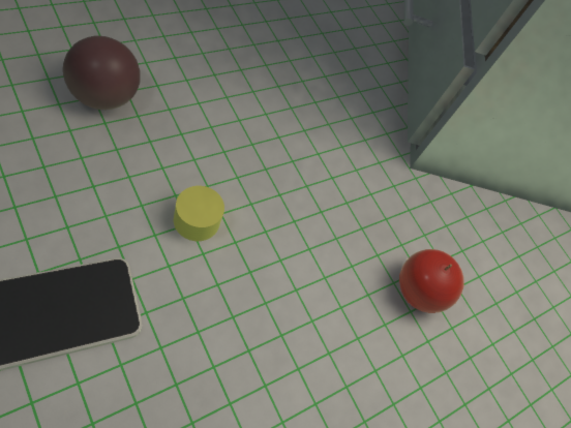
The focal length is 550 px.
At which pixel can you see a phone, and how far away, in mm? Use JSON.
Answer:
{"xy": [29, 318], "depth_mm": 448}

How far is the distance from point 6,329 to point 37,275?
0.05 meters

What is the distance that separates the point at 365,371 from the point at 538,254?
27.0 cm

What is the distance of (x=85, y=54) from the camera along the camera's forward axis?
1.678 ft

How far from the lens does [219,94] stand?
24.21 inches

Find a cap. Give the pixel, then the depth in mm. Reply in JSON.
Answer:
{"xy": [198, 213], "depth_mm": 504}

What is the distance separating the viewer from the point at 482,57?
1.681ft

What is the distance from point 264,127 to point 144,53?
0.16 meters

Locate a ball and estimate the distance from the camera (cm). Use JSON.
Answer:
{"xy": [101, 72], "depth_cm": 51.2}

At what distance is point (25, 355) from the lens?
0.43 meters

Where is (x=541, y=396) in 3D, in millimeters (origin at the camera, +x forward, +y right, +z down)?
(534, 258, 184)

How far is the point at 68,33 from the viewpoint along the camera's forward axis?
0.60 m

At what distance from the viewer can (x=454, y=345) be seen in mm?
538

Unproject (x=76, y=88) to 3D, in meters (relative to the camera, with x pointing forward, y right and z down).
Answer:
(0.522, -0.193, -0.117)

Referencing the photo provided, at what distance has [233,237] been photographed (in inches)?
21.05

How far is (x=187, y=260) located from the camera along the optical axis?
51.2cm
